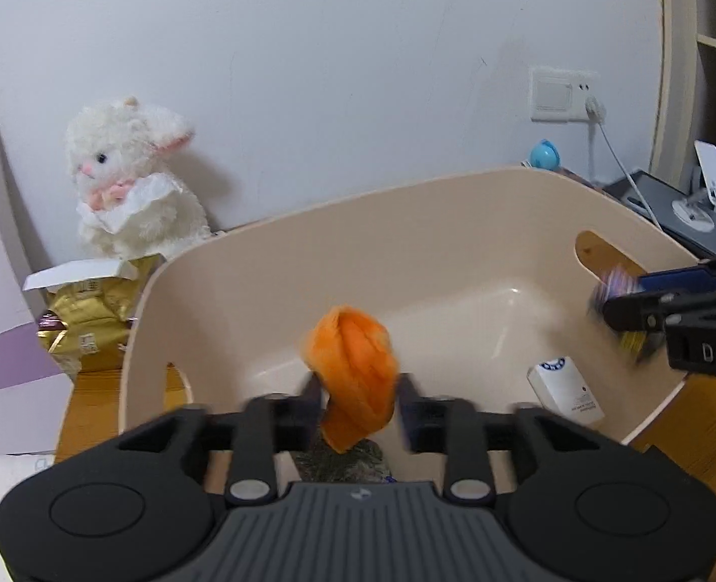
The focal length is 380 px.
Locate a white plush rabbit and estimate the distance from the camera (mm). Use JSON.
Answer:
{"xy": [132, 184], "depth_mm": 327}

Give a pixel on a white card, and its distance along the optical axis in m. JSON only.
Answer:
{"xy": [76, 275], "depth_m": 0.260}

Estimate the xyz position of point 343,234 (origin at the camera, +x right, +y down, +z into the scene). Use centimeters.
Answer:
(-1.0, -3.8, 25.4)

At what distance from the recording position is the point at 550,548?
0.135 ft

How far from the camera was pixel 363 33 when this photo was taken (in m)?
0.395

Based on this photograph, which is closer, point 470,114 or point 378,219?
point 378,219

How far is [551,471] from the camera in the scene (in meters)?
0.060

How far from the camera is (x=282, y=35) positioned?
37.4 centimetres

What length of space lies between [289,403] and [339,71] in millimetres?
443

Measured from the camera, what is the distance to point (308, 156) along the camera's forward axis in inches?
18.84

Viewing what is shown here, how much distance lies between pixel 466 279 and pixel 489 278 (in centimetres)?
2.4

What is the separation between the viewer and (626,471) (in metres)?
0.054

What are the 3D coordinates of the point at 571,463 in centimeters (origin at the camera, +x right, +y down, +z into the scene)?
(4.3, 3.5, 6.1)

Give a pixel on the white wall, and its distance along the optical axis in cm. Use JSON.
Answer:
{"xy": [335, 63], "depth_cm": 41.3}

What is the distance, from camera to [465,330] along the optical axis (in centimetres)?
29.6

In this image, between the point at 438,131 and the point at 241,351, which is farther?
the point at 438,131

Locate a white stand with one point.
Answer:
(708,184)

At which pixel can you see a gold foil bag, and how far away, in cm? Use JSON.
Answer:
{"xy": [90, 314], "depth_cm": 28.8}

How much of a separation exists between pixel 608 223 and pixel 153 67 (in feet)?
1.634

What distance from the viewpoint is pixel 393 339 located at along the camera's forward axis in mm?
297

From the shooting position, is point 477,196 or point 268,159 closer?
point 477,196

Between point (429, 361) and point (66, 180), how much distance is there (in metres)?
0.511
